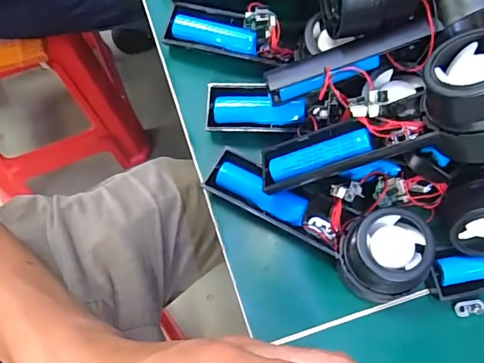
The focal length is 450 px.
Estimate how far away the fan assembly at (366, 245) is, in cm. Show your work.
Opposite edges: (204, 187), (434, 263)
Physical size: about 16.6 cm
Size in the image = sqrt((434 - 204)^2 + (263 - 187)^2) = 242 px
Distance = focal length * physical size / size in the image = 450 * 16.6 / 242 = 30.9 cm
